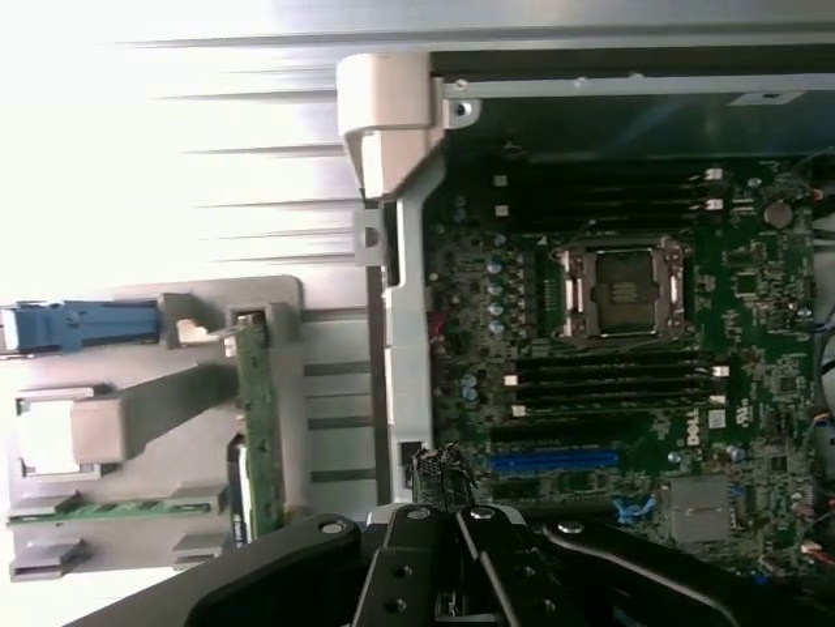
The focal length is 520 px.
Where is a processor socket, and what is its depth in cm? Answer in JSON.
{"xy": [624, 281], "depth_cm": 36.8}
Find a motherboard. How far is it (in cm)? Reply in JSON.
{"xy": [621, 325], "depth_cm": 36.7}
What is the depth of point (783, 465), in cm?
37.8
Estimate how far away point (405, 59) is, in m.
0.21
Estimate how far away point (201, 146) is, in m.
0.38
